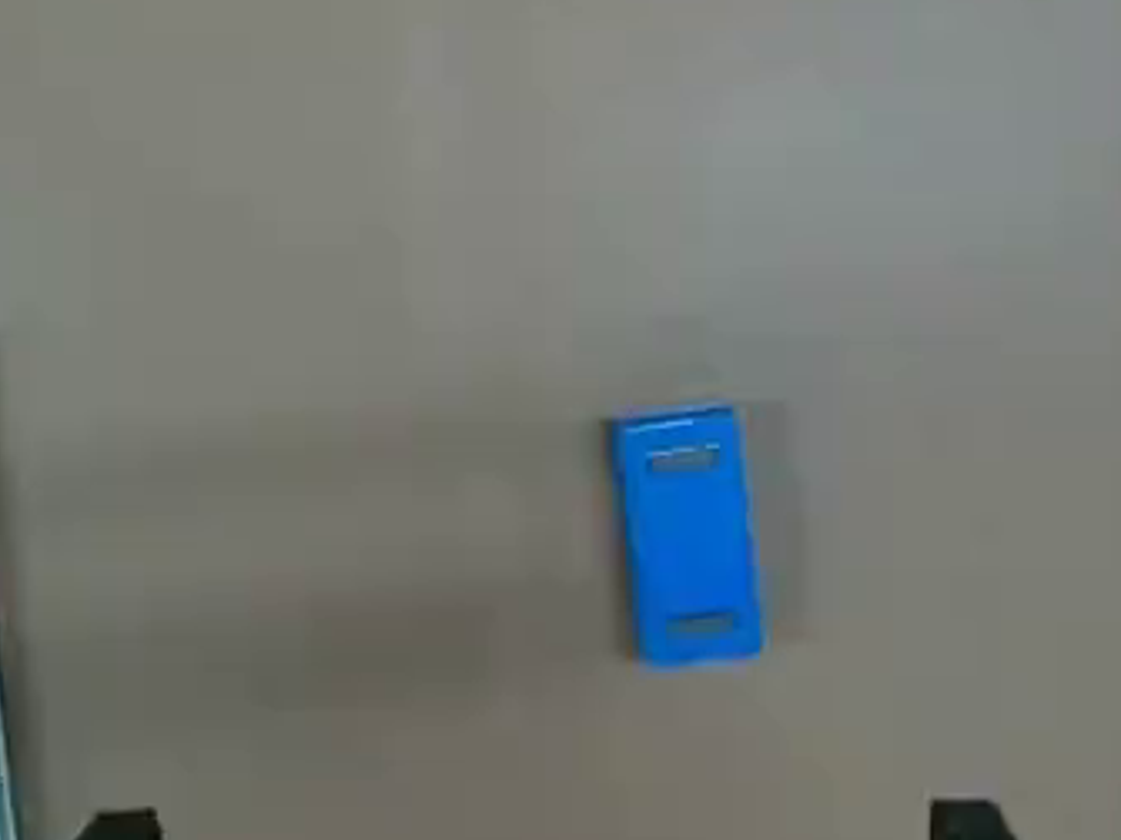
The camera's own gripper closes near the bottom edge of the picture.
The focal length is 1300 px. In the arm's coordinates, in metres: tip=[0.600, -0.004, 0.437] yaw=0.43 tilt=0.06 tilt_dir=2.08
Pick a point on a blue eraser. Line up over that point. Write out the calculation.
Blue eraser: at (680, 453)
Going straight down, the gripper lands at: (618, 435)
Error right in the picture ≈ 0.026 m
Error up in the picture ≈ -0.008 m
Picture right, in the arm's axes = (cos(yaw), sin(yaw)) = (cos(0.43), sin(0.43)) = (0.909, 0.417)
Picture up, in the arm's axes = (-sin(yaw), cos(yaw)) = (-0.417, 0.909)
Move = error right × picture right + error up × picture up = 0.026 × (0.909, 0.417) + (-0.008) × (-0.417, 0.909) = (0.027, 0.004) m
Goal = tip + move = (0.600, -0.004) + (0.027, 0.004) = (0.627, 0.000) m
Distance to move = √(0.027² + 0.004²) = 0.027 m
Lined up already (within 0.02 m)? 0.027 ≥ 0.02, so no
